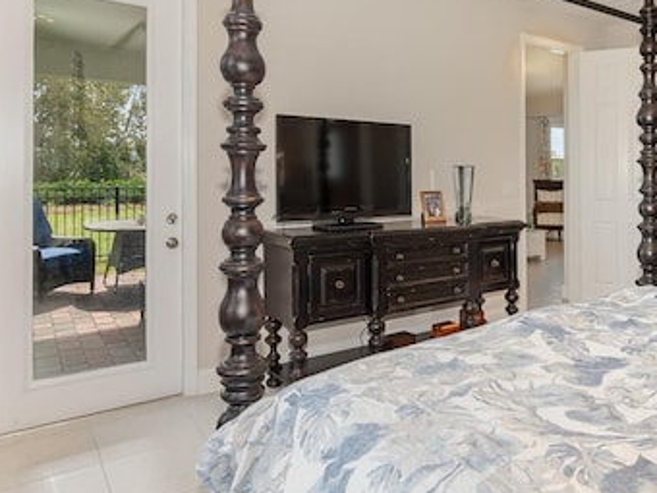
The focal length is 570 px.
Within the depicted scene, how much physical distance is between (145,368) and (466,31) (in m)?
3.07

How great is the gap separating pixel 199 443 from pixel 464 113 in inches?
109

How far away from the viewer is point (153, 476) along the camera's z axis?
8.17 feet

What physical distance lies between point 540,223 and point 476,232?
6678 millimetres

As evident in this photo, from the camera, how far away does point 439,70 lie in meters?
3.91

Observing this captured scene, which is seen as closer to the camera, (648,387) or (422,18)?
(648,387)

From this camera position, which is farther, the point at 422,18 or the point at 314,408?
the point at 422,18

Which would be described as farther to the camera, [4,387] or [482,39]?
[482,39]

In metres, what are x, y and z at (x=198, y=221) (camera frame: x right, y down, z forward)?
(-0.69, -0.15, 3.22)

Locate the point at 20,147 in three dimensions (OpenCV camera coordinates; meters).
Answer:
(-1.42, -0.48, 2.87)

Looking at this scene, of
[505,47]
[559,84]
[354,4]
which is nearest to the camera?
[354,4]

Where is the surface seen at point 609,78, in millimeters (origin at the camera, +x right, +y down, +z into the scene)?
(2377, -1420, 4416)

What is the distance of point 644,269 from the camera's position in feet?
7.42

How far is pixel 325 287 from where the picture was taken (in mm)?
3043

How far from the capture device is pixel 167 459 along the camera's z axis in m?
2.62

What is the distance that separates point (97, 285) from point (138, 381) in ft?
1.81

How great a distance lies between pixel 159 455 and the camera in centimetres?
266

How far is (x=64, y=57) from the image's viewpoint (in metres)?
2.92

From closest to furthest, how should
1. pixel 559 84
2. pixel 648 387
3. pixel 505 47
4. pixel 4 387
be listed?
pixel 648 387 < pixel 4 387 < pixel 505 47 < pixel 559 84

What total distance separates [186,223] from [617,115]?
3.50 meters

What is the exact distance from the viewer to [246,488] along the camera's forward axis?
127 centimetres

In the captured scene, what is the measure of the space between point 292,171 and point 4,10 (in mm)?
1512

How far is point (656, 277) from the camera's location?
7.39 feet
